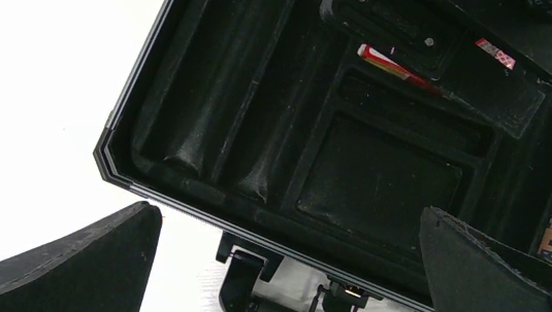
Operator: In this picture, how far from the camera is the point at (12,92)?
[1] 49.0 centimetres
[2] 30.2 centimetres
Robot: 2
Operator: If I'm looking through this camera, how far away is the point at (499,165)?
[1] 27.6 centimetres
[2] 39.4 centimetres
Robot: 1
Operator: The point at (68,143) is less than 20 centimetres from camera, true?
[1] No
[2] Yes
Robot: 1
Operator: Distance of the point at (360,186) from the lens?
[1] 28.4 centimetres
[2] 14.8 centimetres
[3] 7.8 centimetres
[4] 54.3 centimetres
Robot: 1
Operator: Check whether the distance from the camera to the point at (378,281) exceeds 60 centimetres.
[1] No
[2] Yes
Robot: 1
